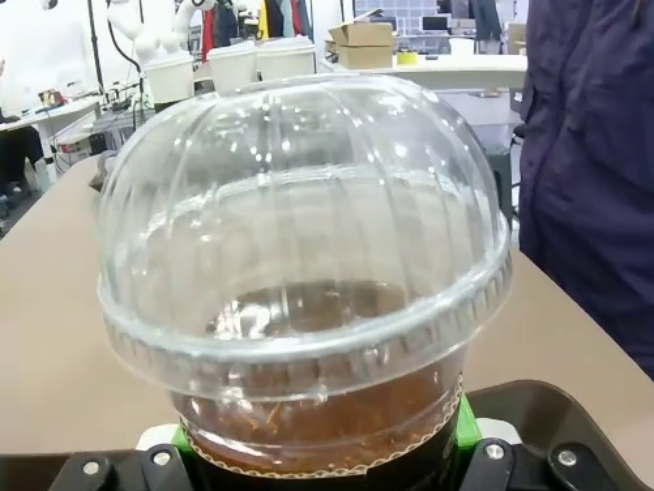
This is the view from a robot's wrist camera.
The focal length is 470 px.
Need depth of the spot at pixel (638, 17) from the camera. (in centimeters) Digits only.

30.8

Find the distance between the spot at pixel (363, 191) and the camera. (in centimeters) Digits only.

8.4

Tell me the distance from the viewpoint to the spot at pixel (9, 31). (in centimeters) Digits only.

204.1

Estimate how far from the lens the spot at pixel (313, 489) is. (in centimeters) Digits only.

9.0

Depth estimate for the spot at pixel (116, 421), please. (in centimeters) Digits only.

25.9

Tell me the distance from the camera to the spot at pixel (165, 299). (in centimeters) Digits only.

8.6

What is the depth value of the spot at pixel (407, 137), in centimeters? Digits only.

8.8

